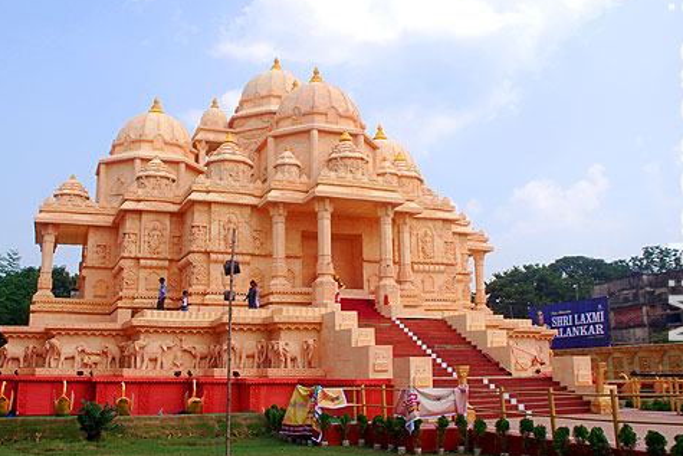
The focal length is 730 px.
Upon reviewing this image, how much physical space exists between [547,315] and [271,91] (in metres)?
20.9

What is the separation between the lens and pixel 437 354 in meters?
21.7

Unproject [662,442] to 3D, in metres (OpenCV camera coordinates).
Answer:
(4.03, 2.69, 9.36)

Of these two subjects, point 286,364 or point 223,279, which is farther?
point 223,279

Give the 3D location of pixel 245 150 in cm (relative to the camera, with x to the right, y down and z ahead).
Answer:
(-488, -394, 3649)

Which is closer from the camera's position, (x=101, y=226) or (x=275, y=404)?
(x=275, y=404)

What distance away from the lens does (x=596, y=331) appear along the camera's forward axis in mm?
39461

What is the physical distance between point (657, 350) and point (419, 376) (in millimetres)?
18582

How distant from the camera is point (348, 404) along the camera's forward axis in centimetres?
1486

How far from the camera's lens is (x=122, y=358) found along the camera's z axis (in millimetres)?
24310

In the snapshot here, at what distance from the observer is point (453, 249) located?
3289 centimetres

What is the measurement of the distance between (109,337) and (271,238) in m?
7.06

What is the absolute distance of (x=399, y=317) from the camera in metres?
25.7

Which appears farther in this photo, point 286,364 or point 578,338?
point 578,338

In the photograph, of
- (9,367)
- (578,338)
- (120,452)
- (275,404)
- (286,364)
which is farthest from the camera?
(578,338)

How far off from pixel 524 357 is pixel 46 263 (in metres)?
19.3

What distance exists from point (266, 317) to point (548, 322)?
85.5ft

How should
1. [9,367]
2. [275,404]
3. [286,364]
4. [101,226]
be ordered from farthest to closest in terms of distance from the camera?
[101,226] > [9,367] > [286,364] > [275,404]

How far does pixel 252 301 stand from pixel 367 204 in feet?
19.9

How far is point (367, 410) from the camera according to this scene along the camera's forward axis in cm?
1706

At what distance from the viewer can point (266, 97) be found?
38296 mm

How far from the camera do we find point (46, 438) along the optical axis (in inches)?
575

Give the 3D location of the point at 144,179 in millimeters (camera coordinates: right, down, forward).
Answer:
(-8446, -2095, 30731)
